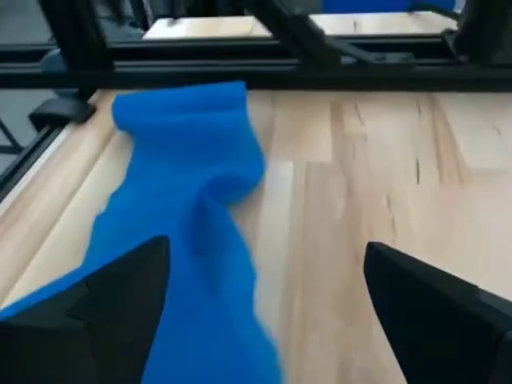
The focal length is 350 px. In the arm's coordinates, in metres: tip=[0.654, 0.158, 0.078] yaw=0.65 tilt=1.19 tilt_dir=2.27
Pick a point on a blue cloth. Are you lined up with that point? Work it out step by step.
Blue cloth: pixel (196, 166)
Going straight down, the gripper lands at: (279, 347)
Error right in the picture ≈ -0.044 m
Error up in the picture ≈ 0.110 m
Picture right, in the arm's axes = (cos(yaw), sin(yaw)) = (cos(0.65), sin(0.65)) = (0.796, 0.605)
Picture up, in the arm's axes = (-sin(yaw), cos(yaw)) = (-0.605, 0.796)
Move = error right × picture right + error up × picture up = -0.044 × (0.796, 0.605) + 0.110 × (-0.605, 0.796) = (-0.102, 0.061) m
New position = tip + move = (0.654, 0.158) + (-0.102, 0.061) = (0.552, 0.219) m
Distance to move = √((-0.102)² + 0.061²) = 0.119 m
Lined up (within 0.02 m)? 0.119 ≥ 0.02, so no
